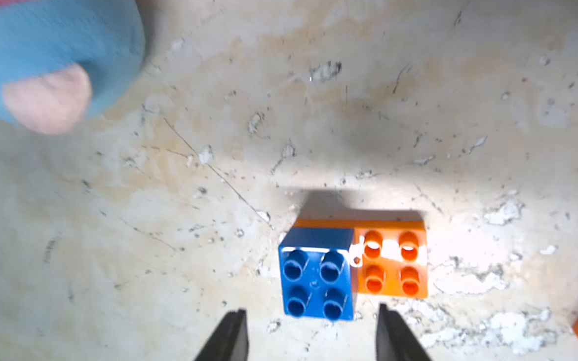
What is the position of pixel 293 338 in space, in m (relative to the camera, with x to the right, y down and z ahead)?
(0.003, 0.079, 0.192)

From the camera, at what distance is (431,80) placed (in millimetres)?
139

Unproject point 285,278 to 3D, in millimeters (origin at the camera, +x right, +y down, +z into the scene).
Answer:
(-1, 38, 148)

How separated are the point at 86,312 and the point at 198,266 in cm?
9.3

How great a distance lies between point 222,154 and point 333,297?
0.277 feet

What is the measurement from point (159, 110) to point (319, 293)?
0.12 m

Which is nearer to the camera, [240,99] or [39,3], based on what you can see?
[39,3]

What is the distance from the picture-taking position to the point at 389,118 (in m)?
0.15

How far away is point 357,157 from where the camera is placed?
15.7 cm

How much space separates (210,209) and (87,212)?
0.276 ft

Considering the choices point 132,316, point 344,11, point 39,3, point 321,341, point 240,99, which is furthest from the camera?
point 132,316

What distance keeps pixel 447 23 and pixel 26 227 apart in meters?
0.27

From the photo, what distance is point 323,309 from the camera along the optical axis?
0.14 metres

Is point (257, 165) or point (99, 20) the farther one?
point (257, 165)

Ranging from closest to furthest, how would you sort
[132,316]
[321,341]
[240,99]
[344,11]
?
[344,11] < [240,99] < [321,341] < [132,316]

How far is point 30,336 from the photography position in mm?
251

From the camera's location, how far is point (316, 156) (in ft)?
0.53

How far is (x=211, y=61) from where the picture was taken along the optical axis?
0.16 m

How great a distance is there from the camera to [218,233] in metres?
0.19

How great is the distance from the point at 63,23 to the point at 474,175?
0.565 ft

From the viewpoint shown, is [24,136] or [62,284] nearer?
[24,136]

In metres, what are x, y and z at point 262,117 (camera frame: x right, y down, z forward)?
(-0.012, -0.030, 0.164)

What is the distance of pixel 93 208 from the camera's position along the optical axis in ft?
0.68
